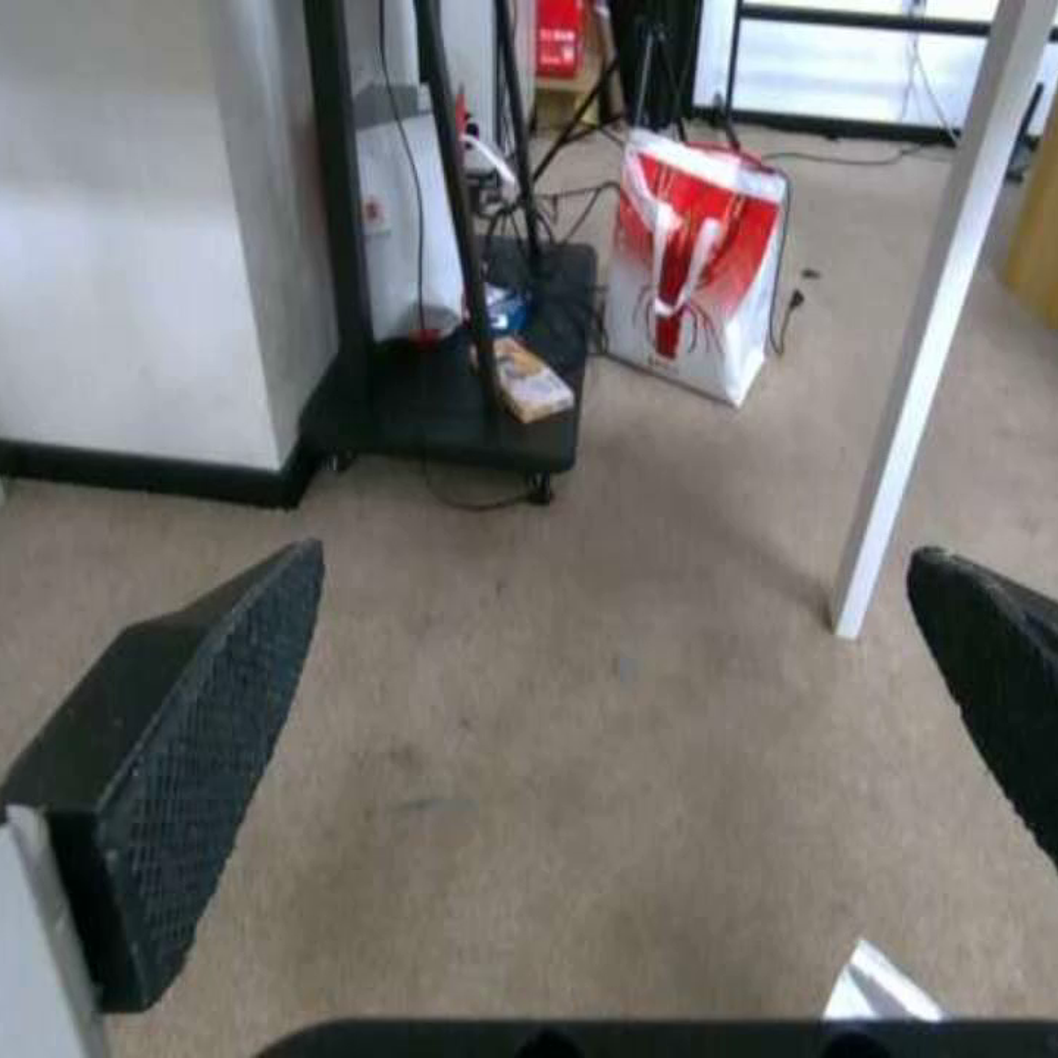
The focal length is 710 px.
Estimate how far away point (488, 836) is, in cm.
72.8
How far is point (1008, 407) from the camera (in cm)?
137.8
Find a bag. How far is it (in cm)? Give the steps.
Position in the image: (698, 237)
Edge pixels: (612, 256), (774, 280)
Apparent span = sqrt((774 - 612)^2 + (280 - 256)^2) = 164 px
Actual span: about 29.5 cm
Depth = focal length * actual span / apparent span = 710 * 29.5 / 164 = 127.7 cm
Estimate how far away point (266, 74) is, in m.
0.90
